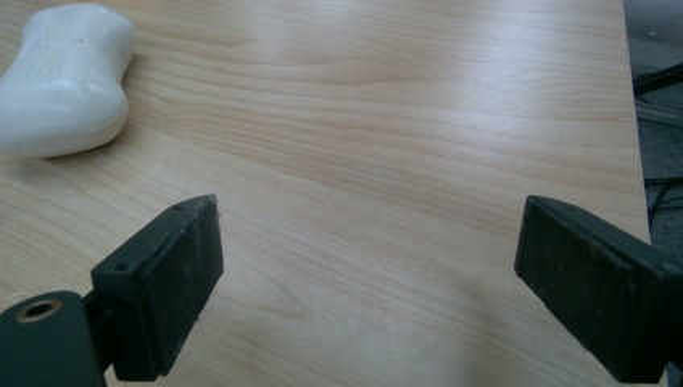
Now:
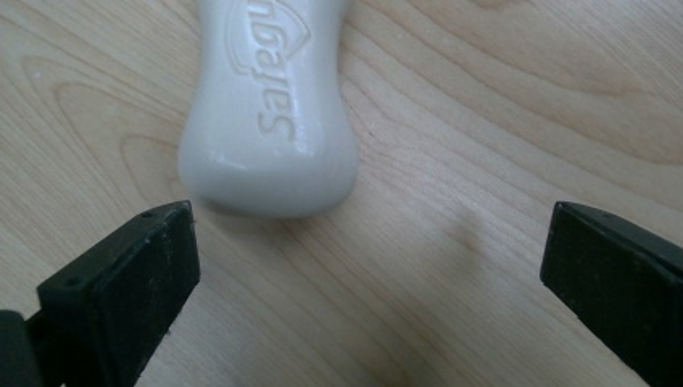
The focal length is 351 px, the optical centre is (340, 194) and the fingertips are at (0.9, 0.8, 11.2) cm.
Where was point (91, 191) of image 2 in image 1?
out of view
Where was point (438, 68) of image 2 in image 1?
[204, 74]
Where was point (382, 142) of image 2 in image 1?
[164, 113]
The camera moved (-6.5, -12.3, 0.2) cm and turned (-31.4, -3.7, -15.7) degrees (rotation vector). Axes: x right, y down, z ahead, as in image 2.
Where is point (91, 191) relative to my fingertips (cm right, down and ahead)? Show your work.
Same point in image 1: out of view, so can't triangulate
Depth: about 11.9 cm
Right of the camera = (x - centre x) * depth / focal length = (91 - 340) * 11.9 / 351 = -8.4 cm
Down from the camera = (y - centre y) * depth / focal length = (191 - 194) * 11.9 / 351 = -0.1 cm
From the fingertips = (right, down, depth) - fingertips = (-8.4, -0.1, 11.9) - (0.9, 0.8, 11.2) = (-9.3, -0.9, 0.7) cm
Between the fingers? no
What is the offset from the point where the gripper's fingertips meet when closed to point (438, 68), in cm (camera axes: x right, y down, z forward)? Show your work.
Same point in image 1: (204, 74)
Lens distortion: small
With the camera's turn undone = (204, 74) rotated by (31.4, 3.7, 15.7) degrees = (257, -274)
Shift in y = -274 - 68 = -342 px
Pixels from centre = -274 - 194 = -468 px
Depth = (focal length * move down - pixels from centre * move ahead) / shift = (351 * (-12.3) - (-468) * 0.2) / (-342) = (-4317.3 - (-93.6)) / (-342) = -4223.7 / (-342) = 12.3 cm
Right of the camera = (x - centre x) * depth / focal length = (438 - 340) * 12.3 / 351 = 3.4 cm
Down from the camera = (y - centre y) * depth / focal length = (68 - 194) * 12.3 / 351 = -4.4 cm
From the fingertips = (right, down, depth) - fingertips = (3.4, -4.4, 12.3) - (0.9, 0.8, 11.2) = (2.5, -5.2, 1.1) cm
Between the fingers? no
